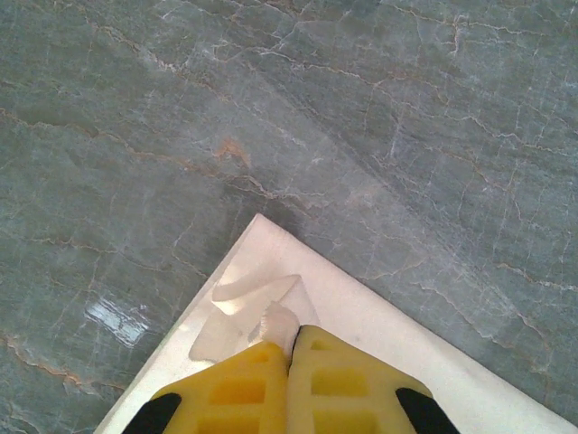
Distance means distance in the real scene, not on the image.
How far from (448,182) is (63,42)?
0.710 feet

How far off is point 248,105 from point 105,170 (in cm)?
8.2

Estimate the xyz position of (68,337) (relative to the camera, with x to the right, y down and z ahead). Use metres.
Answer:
(-0.116, 0.064, 0.188)

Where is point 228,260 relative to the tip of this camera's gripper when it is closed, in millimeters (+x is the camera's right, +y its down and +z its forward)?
(-31, -12, 96)

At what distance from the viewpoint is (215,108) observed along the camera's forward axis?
0.186 metres

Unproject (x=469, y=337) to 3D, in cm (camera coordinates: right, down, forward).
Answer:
(11.0, 7.1, 21.0)

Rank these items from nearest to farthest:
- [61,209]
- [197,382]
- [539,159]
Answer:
[197,382]
[61,209]
[539,159]

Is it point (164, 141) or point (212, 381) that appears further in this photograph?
point (164, 141)

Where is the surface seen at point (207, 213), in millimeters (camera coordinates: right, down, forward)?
(-41, -2, 190)

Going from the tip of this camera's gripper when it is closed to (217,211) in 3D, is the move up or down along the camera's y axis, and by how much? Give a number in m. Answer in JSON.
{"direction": "up", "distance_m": 0.038}

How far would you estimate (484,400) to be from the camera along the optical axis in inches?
8.14

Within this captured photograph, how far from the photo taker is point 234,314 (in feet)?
0.583

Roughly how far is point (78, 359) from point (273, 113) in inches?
6.63

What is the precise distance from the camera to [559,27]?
20.0cm

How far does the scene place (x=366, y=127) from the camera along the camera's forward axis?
0.637 ft

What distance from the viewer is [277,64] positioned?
18.7 cm

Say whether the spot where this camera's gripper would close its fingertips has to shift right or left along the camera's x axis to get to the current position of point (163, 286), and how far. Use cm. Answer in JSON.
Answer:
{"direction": "left", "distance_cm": 6.6}

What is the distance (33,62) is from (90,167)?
5.8 cm

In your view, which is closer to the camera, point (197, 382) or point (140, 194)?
point (197, 382)

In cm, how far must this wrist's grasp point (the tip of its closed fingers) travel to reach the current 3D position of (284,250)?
10.0

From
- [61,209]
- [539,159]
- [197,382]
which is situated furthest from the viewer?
[539,159]

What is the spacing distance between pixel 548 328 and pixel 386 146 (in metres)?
0.151

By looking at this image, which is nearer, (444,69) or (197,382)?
(197,382)

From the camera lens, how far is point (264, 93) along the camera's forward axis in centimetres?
18.8

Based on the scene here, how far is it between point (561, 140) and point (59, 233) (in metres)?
0.285

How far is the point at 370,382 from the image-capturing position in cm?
6.7

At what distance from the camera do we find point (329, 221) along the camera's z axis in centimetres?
19.6
